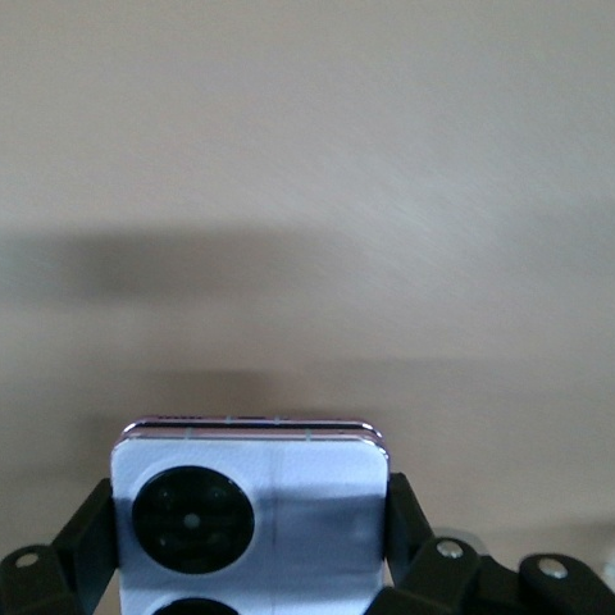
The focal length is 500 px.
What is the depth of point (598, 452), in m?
0.221
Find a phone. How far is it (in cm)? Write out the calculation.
Position in the image: (250, 515)
Edges: (117, 515), (383, 515)
Size in pixels = 383 - 117 = 266 px
Real size ≈ 7.0 cm
Distance = focal length × real size / size in pixels = 500 × 7.0 / 266 = 13.2 cm
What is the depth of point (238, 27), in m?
0.198
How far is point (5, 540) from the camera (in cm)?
22.2
